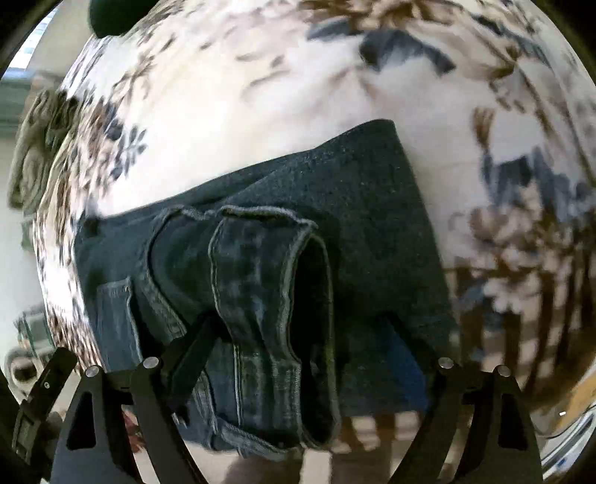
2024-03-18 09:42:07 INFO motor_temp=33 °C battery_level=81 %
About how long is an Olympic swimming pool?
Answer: An Olympic swimming pool is 50 metres long.
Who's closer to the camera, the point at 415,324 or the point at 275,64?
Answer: The point at 415,324
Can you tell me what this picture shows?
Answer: A gripper's black fingers are in front of folded dark denim lying on a cream fabric with a brown and blue floral pattern.
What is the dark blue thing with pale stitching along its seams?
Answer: It is a folded pair of denim jeans.
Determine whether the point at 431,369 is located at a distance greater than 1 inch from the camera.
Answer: Yes
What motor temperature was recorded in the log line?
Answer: The recorded motor temperature was 33 °C.
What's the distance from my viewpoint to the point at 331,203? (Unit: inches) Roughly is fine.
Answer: Around 4 inches
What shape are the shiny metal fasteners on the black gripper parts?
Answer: Small and round.
